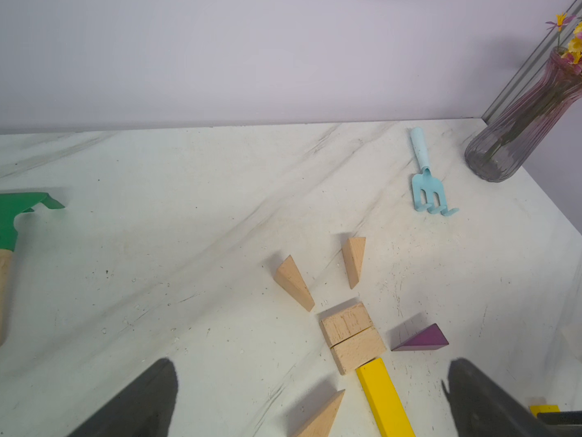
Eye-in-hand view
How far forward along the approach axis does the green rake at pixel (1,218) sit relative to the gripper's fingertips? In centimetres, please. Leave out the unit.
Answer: 18.5
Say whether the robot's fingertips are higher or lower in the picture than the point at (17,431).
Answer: higher
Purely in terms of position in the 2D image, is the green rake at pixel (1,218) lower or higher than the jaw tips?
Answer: higher
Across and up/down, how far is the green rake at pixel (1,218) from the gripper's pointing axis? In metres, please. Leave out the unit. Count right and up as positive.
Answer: -0.316, -0.038
